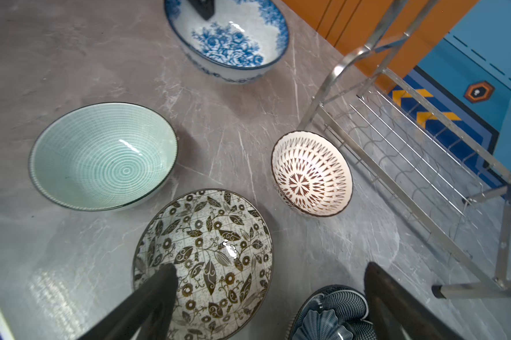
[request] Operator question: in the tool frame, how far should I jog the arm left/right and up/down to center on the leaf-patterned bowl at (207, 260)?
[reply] 7.2 cm to the left, 9.8 cm down.
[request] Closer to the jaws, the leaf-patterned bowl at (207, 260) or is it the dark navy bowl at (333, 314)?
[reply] The leaf-patterned bowl.
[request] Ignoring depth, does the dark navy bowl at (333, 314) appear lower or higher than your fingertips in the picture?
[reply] Lower.
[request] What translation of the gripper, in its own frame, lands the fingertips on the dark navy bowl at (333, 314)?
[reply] 6.7 cm to the right, 14.5 cm down, 5.9 cm forward.
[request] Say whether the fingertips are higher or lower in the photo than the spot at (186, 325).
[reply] Higher.
